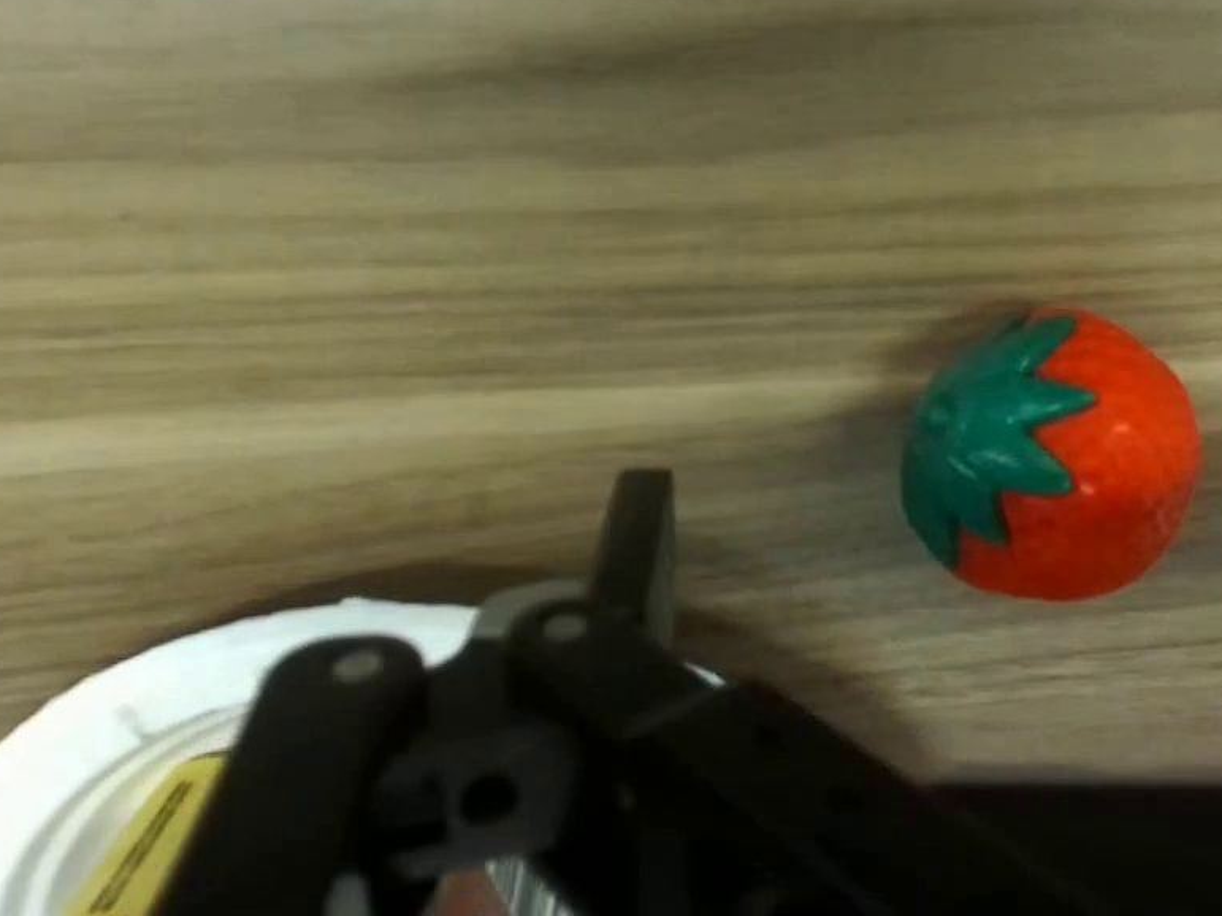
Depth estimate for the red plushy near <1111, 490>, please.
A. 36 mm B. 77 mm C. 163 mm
C
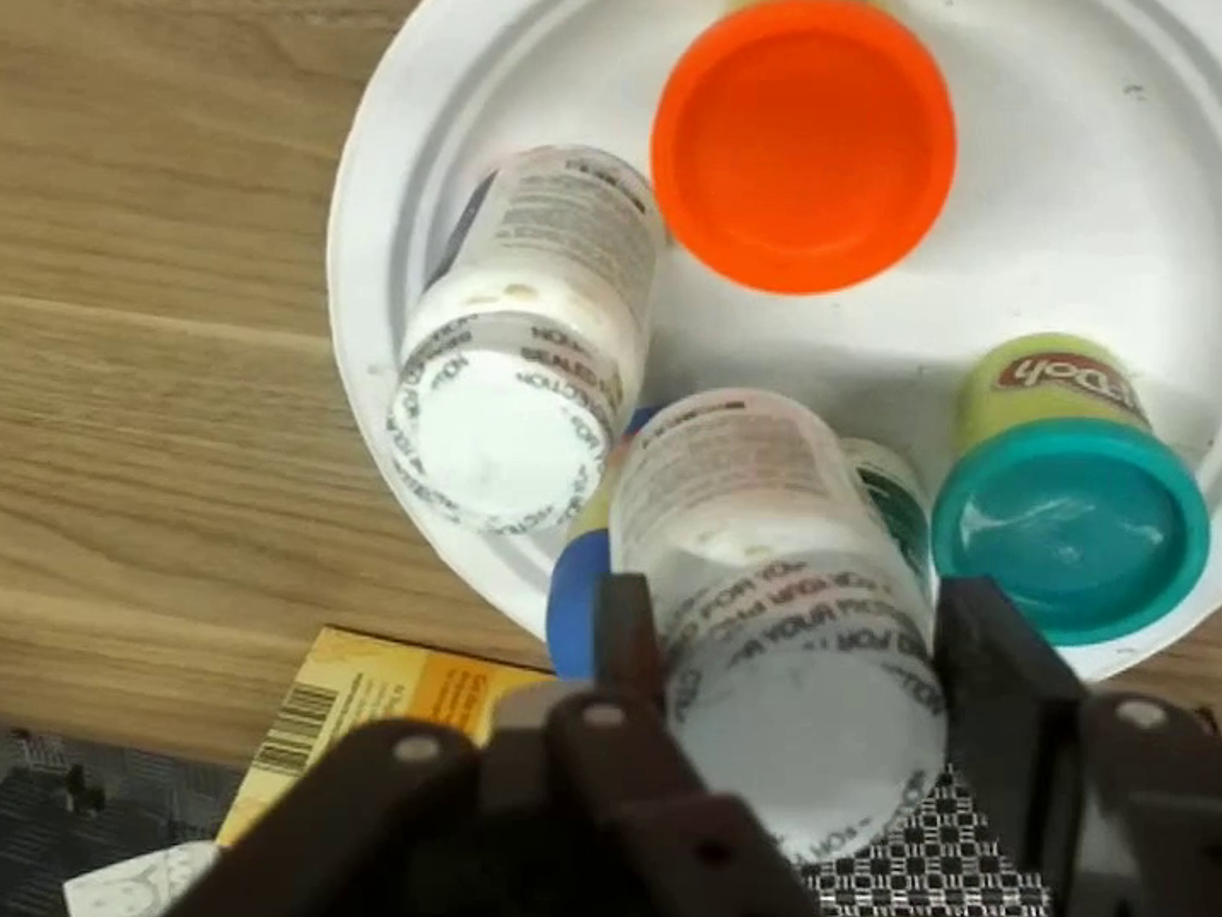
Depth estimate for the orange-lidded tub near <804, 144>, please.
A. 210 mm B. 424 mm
A
